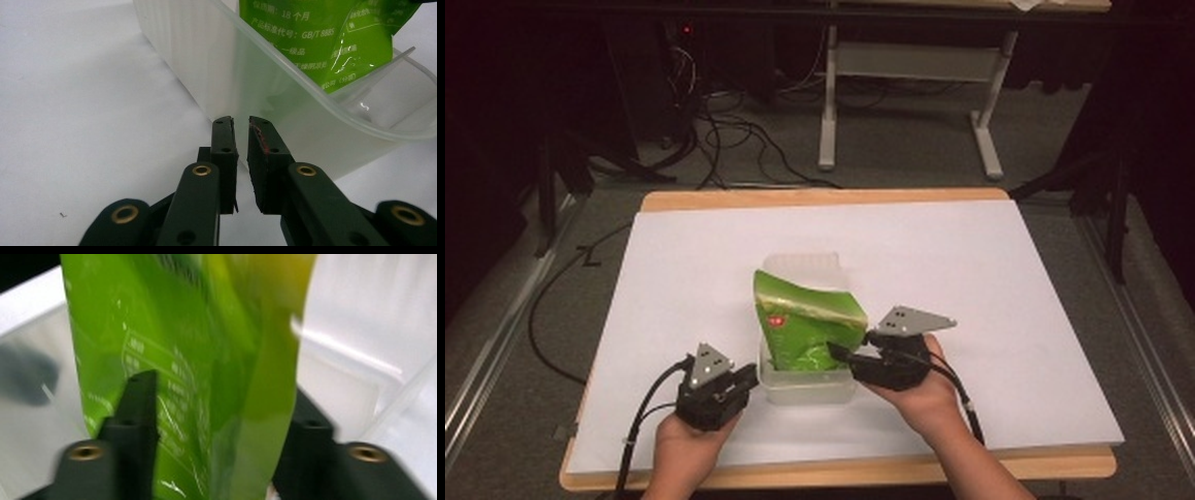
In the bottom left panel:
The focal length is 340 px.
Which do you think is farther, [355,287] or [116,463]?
[355,287]

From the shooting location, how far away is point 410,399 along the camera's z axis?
214 mm

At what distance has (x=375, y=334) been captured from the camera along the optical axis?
0.235 meters

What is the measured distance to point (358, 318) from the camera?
0.238m

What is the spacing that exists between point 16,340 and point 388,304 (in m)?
0.212

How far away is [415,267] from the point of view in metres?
0.201

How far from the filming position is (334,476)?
0.072m

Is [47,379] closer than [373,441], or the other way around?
[47,379]

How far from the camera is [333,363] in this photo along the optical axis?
0.246 meters

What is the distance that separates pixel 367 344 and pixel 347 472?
0.195 m

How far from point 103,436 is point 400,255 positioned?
0.199 meters

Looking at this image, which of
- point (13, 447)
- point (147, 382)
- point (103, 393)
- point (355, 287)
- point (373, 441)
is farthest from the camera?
point (355, 287)

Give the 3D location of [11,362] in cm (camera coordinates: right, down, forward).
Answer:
(-10.1, -0.7, 15.5)

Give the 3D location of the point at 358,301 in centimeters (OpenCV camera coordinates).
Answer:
(8.9, -4.9, 23.2)

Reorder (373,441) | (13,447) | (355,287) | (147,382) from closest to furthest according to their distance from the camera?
(147,382)
(13,447)
(373,441)
(355,287)

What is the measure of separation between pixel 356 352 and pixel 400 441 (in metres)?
0.071

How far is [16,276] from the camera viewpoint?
0.856 metres

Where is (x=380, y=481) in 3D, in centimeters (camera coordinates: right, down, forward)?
(2.9, 1.9, 6.4)

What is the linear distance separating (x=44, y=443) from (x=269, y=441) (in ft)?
0.527

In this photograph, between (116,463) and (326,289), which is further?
(326,289)

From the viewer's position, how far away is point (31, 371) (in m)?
0.166

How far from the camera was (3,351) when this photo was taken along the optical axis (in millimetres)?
150
